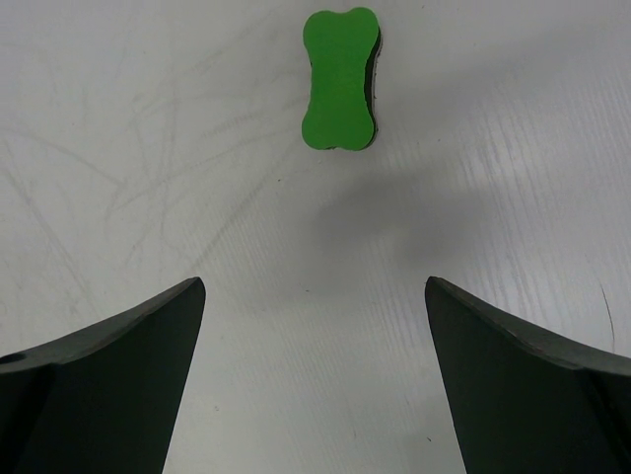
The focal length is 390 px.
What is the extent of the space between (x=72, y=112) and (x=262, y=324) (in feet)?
0.686

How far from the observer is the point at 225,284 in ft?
0.883

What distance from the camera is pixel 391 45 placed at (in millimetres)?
210

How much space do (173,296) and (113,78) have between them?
0.216 metres

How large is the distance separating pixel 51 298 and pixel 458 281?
1.056ft

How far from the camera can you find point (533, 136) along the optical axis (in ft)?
0.649

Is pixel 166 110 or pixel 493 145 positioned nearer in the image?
pixel 493 145

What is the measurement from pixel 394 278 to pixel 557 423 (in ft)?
0.542

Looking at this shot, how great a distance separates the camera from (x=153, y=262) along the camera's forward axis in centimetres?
28.4

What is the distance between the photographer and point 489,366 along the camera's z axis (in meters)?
0.095

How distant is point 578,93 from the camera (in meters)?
0.189

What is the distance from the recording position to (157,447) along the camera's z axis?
0.109 m

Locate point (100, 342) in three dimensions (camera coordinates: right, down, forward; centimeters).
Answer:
(-4.9, 2.2, 8.6)

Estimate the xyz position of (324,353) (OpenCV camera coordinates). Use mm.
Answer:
(5, 74, 256)

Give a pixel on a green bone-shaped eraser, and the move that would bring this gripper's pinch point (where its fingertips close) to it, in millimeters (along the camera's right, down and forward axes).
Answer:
[341, 79], offset (15, -104, 55)

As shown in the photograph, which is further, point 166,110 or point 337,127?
point 166,110

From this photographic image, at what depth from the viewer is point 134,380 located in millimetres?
96

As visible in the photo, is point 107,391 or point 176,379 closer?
point 107,391
